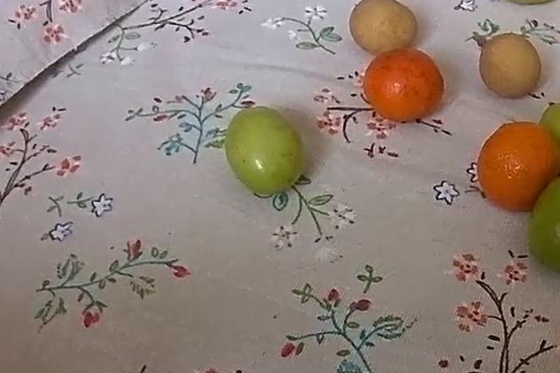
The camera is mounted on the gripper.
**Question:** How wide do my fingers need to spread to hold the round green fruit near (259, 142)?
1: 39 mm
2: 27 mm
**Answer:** 2

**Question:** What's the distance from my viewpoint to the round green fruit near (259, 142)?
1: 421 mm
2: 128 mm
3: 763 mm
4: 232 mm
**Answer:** 4

